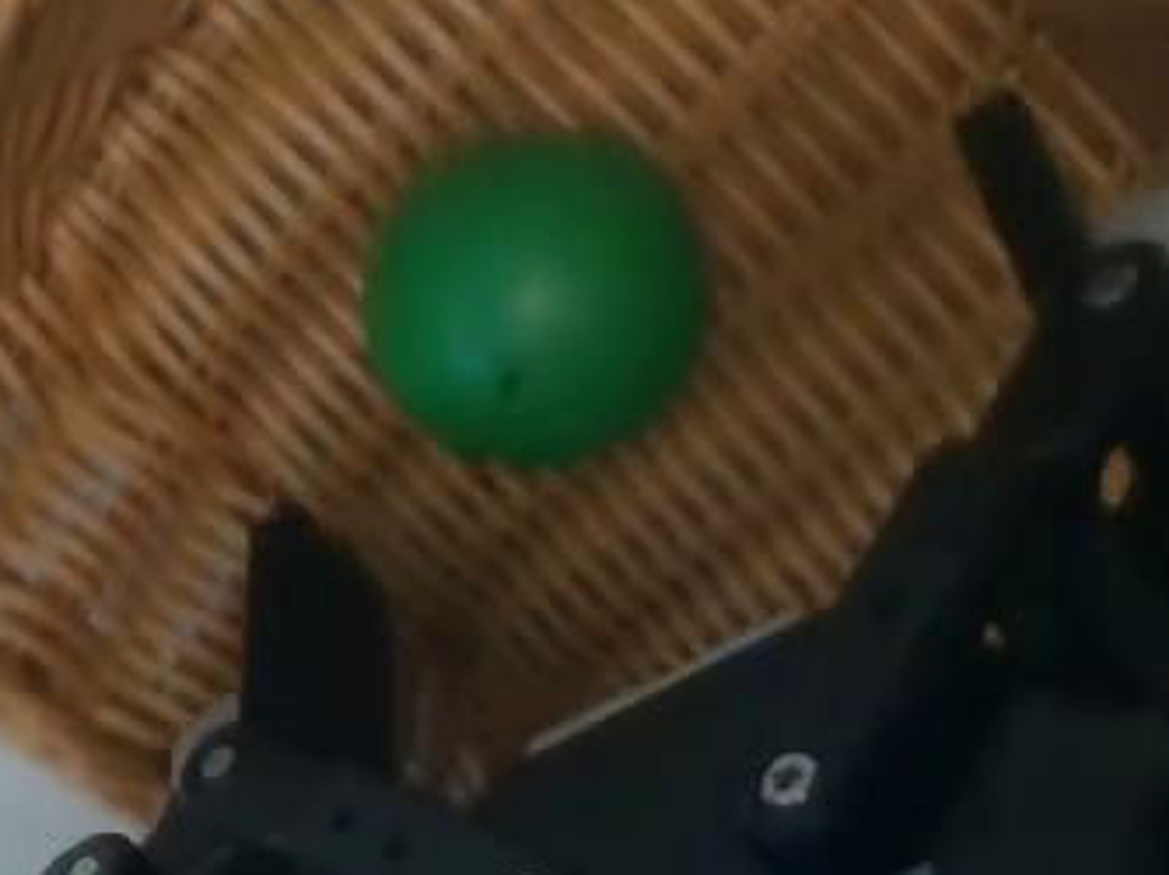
1. In this image, is the ball narrower than 0.02 meters? Answer yes or no.
No
2. Find the distance between the ball and the camera. (in meters)
0.261 meters
